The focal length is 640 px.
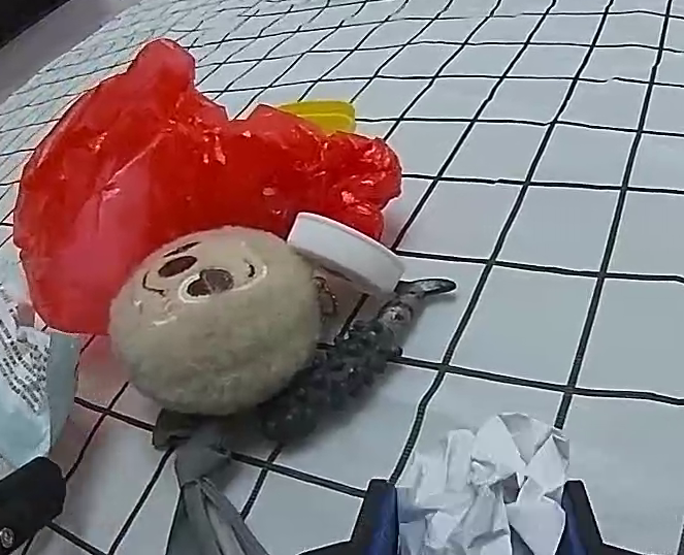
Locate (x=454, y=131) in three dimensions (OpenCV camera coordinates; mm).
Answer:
(50, -68, 287)

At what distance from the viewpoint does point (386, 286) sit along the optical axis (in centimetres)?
20.1

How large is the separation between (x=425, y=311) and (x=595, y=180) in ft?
0.293

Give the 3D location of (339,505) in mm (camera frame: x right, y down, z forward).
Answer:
(-2, 61, 164)

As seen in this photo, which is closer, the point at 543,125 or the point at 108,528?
the point at 108,528

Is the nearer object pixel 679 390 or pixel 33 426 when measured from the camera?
pixel 679 390

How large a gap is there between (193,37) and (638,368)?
20.56 inches

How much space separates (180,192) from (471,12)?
27.7 cm

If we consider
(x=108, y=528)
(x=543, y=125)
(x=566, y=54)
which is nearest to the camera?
(x=108, y=528)

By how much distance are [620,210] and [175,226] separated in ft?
0.522

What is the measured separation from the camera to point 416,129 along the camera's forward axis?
0.984 ft

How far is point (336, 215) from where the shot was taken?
0.220m

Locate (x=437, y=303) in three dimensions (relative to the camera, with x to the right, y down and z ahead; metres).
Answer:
(0.032, 0.009, 0.209)

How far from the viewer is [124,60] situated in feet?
1.958

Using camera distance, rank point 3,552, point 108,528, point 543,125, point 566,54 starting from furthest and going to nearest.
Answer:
point 566,54, point 543,125, point 108,528, point 3,552

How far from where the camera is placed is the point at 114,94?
0.210 m

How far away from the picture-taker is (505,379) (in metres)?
0.177

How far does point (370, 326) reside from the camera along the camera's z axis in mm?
191

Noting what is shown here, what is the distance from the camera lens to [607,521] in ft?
0.441

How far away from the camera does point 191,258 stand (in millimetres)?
193

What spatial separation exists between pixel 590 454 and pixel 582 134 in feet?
0.520

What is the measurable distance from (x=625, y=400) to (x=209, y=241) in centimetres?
13.5
